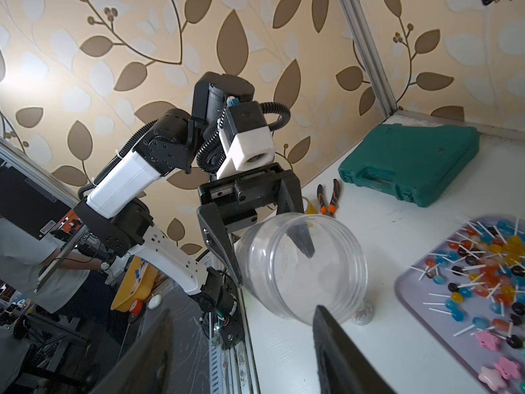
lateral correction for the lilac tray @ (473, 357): Right
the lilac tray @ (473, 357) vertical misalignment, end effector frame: 23.5 cm down
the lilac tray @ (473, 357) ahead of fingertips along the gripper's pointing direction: 12.0 cm
